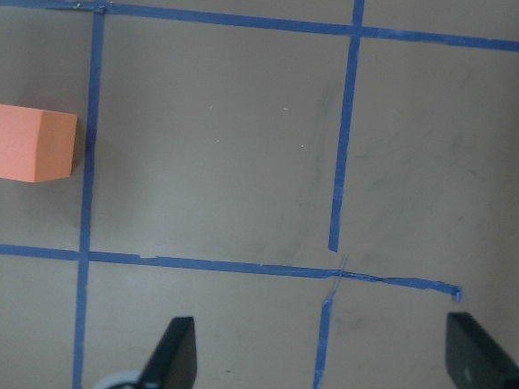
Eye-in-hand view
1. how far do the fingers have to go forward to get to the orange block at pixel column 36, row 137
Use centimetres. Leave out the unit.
18.8
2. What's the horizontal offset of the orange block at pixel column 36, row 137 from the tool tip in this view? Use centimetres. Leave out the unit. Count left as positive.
+22.0
